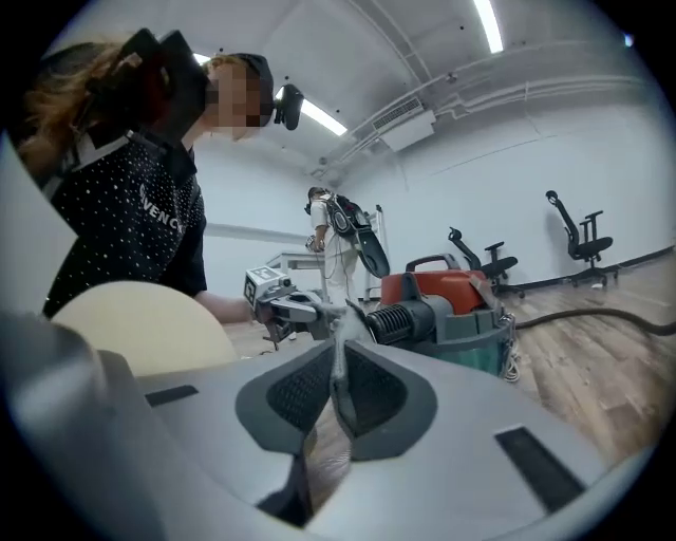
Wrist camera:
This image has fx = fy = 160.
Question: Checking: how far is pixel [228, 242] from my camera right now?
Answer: ~234 centimetres

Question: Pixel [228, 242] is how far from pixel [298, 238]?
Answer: ~140 centimetres

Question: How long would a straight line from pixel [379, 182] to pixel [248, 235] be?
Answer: ~298 centimetres

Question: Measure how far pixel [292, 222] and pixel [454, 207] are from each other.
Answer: ~311 centimetres

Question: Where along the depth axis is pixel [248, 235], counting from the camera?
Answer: ~260 centimetres

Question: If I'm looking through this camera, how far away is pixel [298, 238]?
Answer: ~333 centimetres

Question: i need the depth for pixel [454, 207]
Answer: ~230 centimetres

